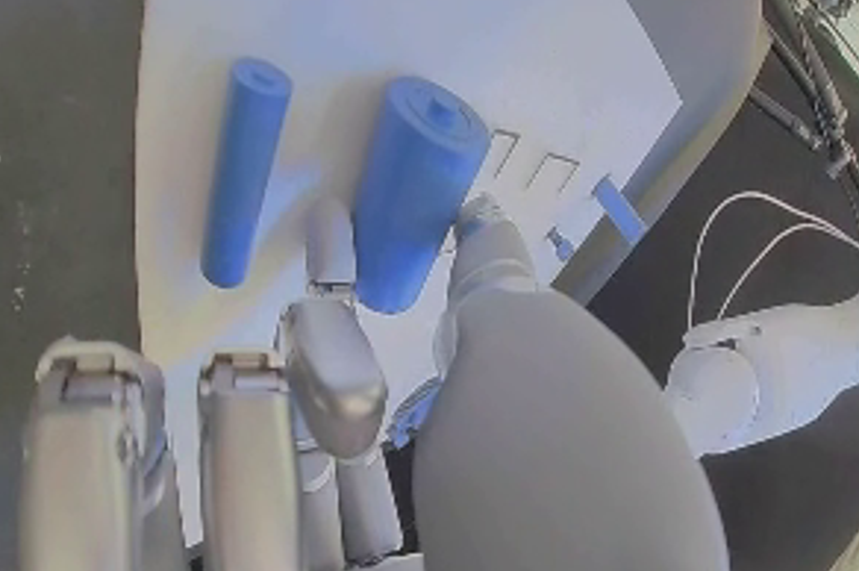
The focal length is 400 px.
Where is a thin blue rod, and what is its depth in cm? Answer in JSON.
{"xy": [245, 166], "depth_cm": 8.4}
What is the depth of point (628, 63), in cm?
18.7
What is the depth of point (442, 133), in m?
0.102
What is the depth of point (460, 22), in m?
0.110
